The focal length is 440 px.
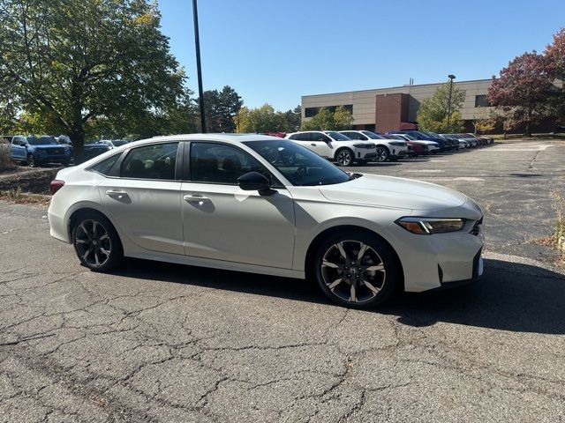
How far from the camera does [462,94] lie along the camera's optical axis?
64.8 m

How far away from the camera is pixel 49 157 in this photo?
2370 cm

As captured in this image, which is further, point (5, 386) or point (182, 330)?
point (182, 330)

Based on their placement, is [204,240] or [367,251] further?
[204,240]

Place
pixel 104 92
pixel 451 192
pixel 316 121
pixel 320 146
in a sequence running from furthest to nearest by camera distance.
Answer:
pixel 316 121, pixel 320 146, pixel 104 92, pixel 451 192

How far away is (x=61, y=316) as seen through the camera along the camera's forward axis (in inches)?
156

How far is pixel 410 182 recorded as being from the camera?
4.64 metres

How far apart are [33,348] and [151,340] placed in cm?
88

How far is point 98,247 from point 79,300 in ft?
3.08

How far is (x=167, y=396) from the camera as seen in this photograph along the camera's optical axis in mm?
2725

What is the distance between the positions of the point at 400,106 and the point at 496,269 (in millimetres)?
76269

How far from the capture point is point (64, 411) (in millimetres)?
2586

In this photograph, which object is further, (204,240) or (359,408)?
(204,240)

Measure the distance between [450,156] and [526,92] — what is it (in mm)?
37230

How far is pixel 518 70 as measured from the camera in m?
57.8

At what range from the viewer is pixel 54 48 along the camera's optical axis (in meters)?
14.9

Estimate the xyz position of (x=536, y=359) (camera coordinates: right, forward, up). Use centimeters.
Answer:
(177, 306, -103)

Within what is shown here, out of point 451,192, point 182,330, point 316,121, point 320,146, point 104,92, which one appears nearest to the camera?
point 182,330

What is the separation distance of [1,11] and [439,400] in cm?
1721

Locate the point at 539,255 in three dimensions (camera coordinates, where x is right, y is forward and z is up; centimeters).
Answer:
(323, 552, -55)

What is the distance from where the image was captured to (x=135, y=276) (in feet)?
16.6

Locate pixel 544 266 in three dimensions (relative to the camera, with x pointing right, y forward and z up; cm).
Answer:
(302, 507, -64)

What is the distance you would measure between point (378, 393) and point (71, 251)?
4.97 meters
